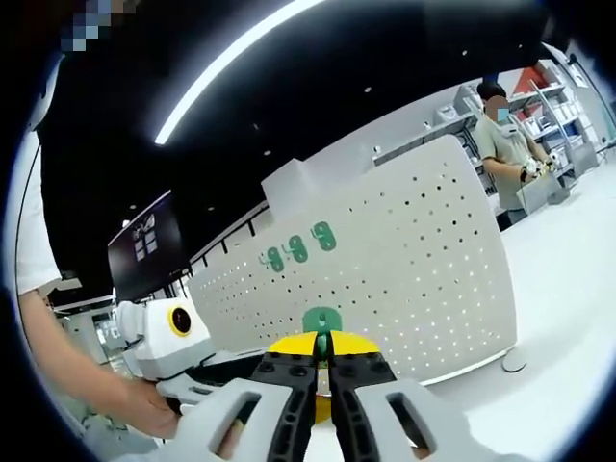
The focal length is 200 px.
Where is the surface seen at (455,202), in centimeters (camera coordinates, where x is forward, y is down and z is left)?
(22.9, -4.5, -18.6)

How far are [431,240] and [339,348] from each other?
8.74 inches

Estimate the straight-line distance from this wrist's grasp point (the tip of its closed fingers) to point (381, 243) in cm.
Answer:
17.3

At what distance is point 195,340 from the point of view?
140mm

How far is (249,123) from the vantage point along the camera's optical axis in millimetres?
2154

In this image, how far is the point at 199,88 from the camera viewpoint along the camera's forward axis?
1.086 metres

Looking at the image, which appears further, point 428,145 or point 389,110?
point 389,110

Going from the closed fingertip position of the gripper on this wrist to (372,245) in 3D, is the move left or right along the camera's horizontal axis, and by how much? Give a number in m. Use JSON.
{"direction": "right", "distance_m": 0.065}

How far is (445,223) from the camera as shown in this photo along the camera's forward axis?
238 mm

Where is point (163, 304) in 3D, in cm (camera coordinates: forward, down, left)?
(12.6, 5.7, 12.9)

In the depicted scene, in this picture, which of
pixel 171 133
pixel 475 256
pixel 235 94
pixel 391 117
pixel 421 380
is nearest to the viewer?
pixel 475 256

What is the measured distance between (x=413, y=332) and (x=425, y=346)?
0.118ft

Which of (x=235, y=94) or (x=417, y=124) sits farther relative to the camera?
(x=417, y=124)

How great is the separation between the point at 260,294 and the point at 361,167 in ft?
8.663

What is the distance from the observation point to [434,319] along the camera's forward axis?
249 millimetres

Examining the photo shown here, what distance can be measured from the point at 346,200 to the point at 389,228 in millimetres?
73

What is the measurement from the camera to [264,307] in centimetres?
37.4

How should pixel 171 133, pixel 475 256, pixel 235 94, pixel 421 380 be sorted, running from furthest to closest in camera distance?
1. pixel 235 94
2. pixel 171 133
3. pixel 421 380
4. pixel 475 256

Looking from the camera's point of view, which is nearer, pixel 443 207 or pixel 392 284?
pixel 443 207

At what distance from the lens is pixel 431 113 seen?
2167mm

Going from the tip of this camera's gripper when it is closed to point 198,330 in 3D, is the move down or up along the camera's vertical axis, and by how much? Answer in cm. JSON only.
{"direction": "down", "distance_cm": 3.2}

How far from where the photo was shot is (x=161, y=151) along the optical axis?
179.9cm

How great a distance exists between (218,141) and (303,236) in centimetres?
255.3

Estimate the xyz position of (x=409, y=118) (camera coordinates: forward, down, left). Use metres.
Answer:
(2.324, -1.652, -1.280)

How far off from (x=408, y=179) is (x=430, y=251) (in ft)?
0.340

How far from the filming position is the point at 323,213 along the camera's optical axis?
0.308 metres

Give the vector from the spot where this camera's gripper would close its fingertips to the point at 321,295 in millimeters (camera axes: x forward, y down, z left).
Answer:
(193, 40, 6)
